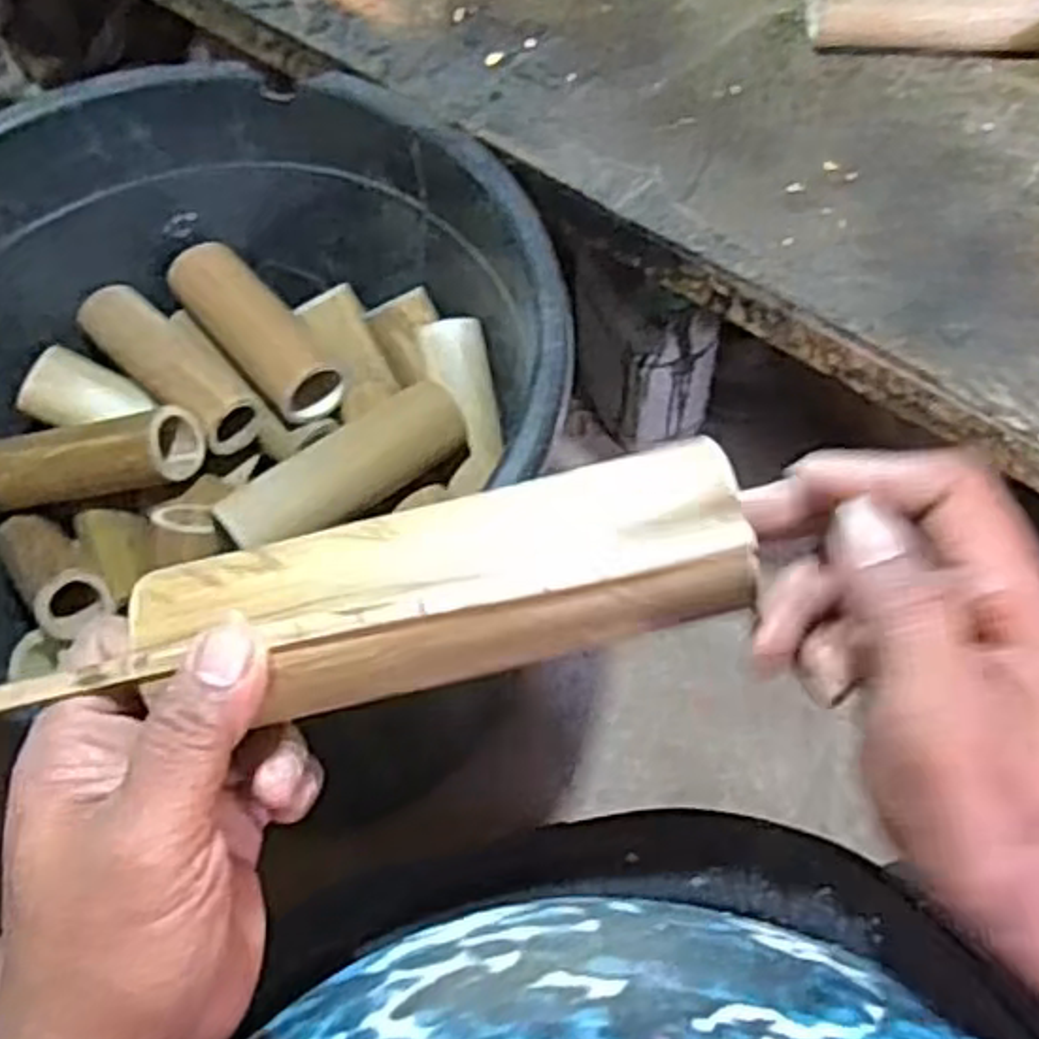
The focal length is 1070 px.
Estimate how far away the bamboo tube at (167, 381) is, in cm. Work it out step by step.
Edges: (93, 293), (255, 439)
Actual size ≈ 17.0 cm
Size in pixels = √((255 - 93)² + (439 - 293)²) = 218 px
Distance = focal length × actual size / size in pixels = 1070 × 17.0 / 218 = 83.4 cm
